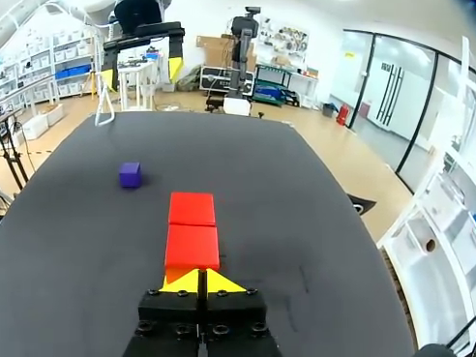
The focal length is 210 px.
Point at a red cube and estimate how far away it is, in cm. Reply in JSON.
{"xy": [190, 208], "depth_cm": 13.9}
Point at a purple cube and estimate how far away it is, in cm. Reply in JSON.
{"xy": [130, 174], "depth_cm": 30.7}
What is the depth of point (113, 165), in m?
0.362
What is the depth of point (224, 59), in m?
3.084
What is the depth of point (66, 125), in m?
2.265
